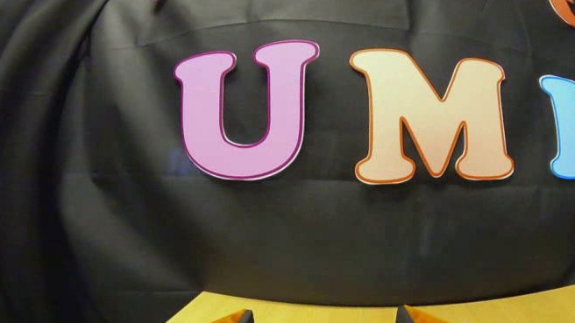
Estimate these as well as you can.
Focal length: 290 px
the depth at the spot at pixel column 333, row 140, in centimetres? Roughly 50.2 centimetres
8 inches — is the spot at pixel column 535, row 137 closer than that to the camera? No
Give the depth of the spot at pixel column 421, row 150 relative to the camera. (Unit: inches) Roughly 18.4 inches
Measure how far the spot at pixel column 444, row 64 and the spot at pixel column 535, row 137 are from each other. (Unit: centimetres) Roughly 26.7 centimetres
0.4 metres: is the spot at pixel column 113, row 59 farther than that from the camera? Yes
